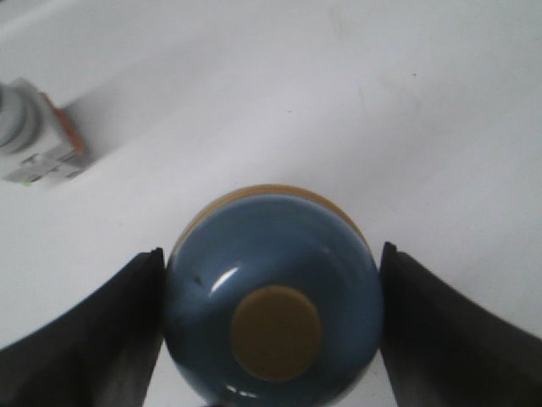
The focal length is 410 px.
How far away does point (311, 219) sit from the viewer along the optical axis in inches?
3.77

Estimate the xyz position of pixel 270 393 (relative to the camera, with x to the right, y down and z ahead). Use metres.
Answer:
(0.000, 0.044, 0.089)

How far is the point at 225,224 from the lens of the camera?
0.095 meters

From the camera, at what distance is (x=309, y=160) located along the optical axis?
0.780ft

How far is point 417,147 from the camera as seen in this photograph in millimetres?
243

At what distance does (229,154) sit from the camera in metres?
0.235

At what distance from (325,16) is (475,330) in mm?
221

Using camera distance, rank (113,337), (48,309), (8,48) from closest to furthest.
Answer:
(113,337)
(48,309)
(8,48)

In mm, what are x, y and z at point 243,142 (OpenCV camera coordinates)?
(-16, -24, 237)

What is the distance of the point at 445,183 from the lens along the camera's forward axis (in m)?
0.240

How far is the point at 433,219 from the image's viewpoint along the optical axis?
23.6 cm

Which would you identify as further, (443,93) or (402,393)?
(443,93)

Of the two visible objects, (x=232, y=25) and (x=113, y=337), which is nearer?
(x=113, y=337)

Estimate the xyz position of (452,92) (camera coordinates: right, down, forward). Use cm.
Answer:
(10.9, -5.5, 25.1)

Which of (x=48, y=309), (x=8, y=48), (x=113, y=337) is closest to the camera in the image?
(x=113, y=337)

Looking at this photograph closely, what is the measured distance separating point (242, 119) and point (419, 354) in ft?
0.569

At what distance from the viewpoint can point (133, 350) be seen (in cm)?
9.3

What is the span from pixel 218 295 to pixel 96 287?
0.154 metres

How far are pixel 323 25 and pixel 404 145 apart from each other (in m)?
0.088

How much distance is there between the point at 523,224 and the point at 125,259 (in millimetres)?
222

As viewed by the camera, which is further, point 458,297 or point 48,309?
point 48,309

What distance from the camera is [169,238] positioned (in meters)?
0.224

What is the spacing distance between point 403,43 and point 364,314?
207 millimetres
